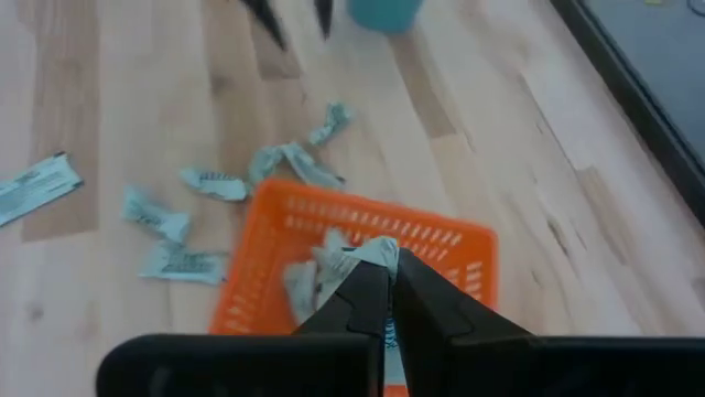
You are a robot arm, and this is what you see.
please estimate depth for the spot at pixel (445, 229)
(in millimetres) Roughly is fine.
around 230 millimetres
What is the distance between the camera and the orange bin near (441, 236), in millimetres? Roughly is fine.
around 239 millimetres
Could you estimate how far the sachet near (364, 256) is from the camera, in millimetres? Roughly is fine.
around 101 millimetres
